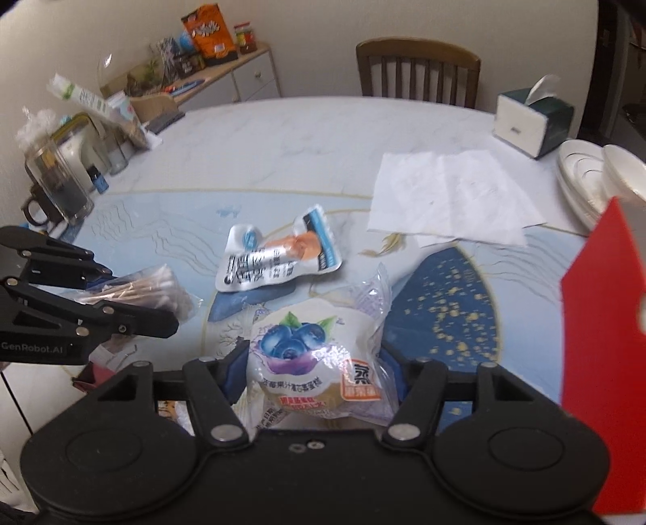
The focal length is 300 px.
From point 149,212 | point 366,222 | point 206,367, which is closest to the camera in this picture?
point 206,367

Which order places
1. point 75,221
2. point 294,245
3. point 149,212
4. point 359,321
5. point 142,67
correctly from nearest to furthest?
point 359,321
point 294,245
point 149,212
point 75,221
point 142,67

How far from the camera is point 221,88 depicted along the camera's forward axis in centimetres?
78.9

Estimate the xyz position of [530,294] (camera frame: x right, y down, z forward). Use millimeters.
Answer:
(192, 16, 220)

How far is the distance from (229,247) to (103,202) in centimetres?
36.6

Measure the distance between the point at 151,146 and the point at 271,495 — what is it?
0.681 metres

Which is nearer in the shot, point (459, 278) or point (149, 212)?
point (459, 278)

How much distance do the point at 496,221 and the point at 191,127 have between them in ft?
1.984

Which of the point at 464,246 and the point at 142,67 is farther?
the point at 142,67

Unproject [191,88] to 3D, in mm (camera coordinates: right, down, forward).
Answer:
(-365, -550, 705)

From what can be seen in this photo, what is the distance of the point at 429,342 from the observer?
21.5 cm

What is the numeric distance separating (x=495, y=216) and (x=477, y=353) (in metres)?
0.159

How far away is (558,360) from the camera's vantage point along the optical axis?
0.180 metres

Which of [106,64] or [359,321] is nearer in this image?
[359,321]

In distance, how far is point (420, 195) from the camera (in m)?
0.309

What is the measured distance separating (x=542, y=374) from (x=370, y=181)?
0.889ft

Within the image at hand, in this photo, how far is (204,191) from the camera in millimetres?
385

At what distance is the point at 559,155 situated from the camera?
0.848 feet

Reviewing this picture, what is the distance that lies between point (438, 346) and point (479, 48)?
1.122 meters

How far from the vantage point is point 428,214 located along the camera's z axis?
0.953 ft

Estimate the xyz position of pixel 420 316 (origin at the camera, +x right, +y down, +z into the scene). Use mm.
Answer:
(83, 32, 230)

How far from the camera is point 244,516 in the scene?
0.035 metres

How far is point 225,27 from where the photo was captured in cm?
76.4
